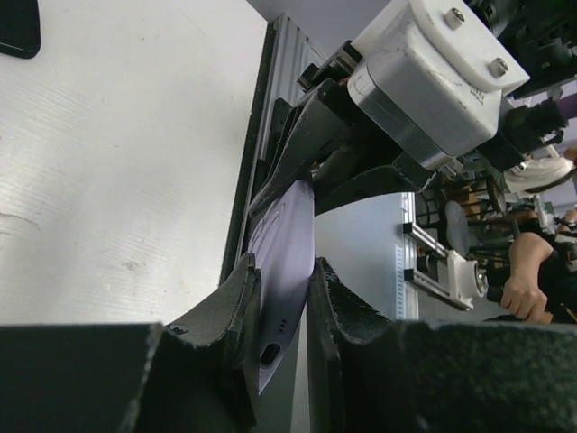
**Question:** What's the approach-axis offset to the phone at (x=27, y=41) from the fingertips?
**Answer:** Roughly 26.1cm.

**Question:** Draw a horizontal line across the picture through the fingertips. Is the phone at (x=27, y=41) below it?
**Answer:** No.

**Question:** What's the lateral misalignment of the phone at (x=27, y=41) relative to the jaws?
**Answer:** 25.5cm to the left.

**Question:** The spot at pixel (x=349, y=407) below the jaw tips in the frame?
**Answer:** Yes.

